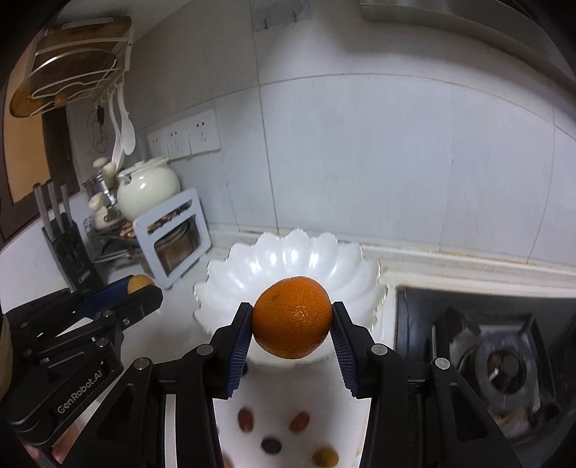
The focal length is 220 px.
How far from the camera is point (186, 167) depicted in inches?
18.86

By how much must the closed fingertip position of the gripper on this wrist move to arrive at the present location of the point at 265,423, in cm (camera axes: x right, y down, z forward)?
(-3.1, 17.0, 6.9)

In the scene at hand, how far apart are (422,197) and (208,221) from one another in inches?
19.50

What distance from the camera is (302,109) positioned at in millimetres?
327

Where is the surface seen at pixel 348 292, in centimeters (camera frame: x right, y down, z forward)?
(9.5, 7.5, 35.5)

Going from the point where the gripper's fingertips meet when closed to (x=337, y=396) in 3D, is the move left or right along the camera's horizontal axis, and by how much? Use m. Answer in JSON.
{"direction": "right", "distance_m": 0.055}

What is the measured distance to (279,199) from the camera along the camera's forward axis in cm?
44.0

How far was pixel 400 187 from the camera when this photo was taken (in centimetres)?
33.9

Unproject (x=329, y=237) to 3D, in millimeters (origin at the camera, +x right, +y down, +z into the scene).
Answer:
(72, -19, 413)

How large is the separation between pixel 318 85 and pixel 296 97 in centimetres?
4.5

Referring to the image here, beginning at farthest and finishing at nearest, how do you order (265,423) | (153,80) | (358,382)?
(153,80), (265,423), (358,382)

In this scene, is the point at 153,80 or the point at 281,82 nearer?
the point at 281,82

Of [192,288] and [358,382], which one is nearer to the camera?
[358,382]

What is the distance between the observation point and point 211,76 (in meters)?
0.333

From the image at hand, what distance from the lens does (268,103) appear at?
1.111 ft

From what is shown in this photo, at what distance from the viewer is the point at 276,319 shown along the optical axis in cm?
10.2

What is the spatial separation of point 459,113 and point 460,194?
0.464ft

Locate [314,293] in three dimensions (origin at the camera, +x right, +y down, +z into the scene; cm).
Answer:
(1.2, 2.3, 11.0)

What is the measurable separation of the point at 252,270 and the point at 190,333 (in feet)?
0.537

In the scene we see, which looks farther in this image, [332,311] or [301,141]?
[301,141]

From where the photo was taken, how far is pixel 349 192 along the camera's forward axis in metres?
0.381

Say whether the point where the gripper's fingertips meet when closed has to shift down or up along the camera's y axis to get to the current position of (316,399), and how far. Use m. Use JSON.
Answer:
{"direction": "down", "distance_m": 0.147}

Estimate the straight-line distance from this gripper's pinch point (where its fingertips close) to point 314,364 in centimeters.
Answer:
18.5

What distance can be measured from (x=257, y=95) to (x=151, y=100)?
0.332 meters

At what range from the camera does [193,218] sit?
0.483m

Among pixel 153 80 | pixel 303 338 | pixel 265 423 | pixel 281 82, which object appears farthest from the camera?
pixel 153 80

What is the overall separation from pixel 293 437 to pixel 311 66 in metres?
0.522
